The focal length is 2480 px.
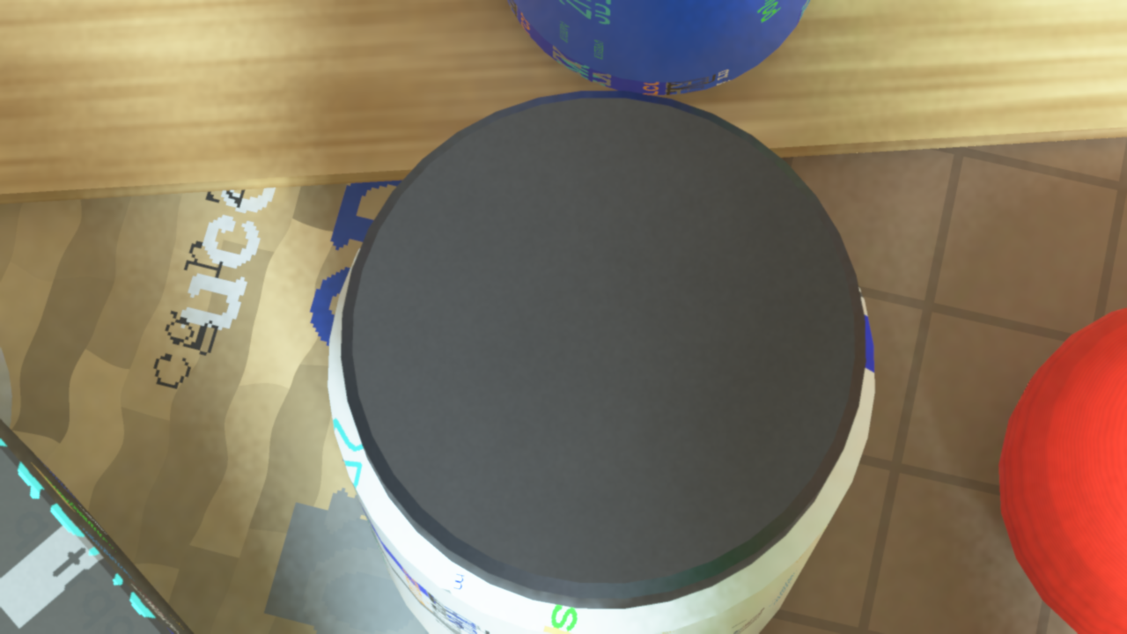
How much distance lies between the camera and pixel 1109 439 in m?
0.441

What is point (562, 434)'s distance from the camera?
37.9cm

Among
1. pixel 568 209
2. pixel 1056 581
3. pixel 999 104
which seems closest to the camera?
pixel 568 209

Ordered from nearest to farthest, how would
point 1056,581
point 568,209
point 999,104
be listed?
point 568,209 → point 1056,581 → point 999,104

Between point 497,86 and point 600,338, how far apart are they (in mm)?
141

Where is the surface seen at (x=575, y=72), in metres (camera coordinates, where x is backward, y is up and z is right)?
(-0.506, 0.050, 0.002)

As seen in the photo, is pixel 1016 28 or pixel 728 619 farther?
pixel 1016 28

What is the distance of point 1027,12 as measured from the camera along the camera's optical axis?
51.7 centimetres

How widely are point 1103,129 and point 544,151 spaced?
166mm

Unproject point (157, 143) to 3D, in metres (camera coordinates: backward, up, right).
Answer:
(-0.509, 0.036, -0.083)

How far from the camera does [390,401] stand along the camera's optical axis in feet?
1.246

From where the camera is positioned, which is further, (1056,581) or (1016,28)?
(1016,28)

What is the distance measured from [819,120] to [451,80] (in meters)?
0.076

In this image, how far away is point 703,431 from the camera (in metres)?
0.379

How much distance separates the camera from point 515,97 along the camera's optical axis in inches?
20.14

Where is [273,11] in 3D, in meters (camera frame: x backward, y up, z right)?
(-0.516, 0.063, -0.060)

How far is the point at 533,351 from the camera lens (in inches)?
15.04

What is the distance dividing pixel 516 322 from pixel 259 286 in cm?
13.6

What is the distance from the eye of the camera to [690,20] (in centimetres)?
46.7

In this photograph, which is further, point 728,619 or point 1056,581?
point 1056,581

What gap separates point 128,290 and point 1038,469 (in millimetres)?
187

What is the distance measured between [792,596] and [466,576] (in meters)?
0.121

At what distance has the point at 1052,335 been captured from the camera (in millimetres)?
508
